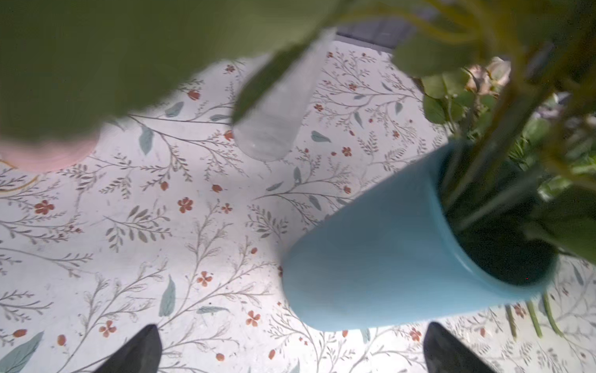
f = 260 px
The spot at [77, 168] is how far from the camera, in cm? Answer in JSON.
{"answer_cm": 27.3}
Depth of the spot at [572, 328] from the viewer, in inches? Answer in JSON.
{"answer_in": 15.3}
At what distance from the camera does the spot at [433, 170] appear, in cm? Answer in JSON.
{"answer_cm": 11.9}
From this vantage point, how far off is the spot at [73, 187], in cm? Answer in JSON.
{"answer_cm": 26.6}
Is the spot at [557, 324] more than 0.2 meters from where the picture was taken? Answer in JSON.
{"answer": true}
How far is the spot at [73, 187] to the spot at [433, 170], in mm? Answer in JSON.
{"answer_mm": 326}
